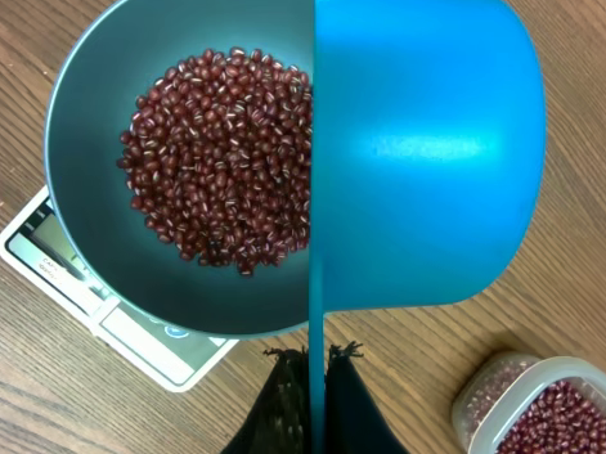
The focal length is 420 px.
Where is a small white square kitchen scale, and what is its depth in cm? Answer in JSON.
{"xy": [173, 355], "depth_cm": 27.1}
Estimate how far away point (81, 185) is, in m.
0.193
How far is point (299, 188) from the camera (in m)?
0.237
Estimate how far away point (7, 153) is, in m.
0.260
